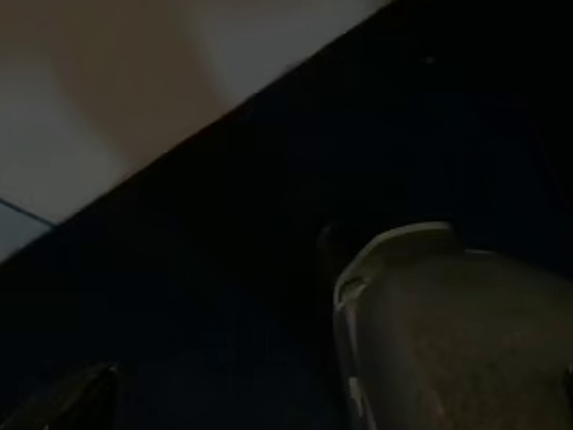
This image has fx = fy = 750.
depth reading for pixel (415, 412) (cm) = 13.2
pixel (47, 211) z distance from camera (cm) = 58.6
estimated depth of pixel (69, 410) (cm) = 9.0
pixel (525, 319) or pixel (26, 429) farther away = pixel (525, 319)
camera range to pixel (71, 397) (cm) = 9.4
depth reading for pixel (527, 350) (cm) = 13.9
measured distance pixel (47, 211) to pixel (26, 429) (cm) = 52.7
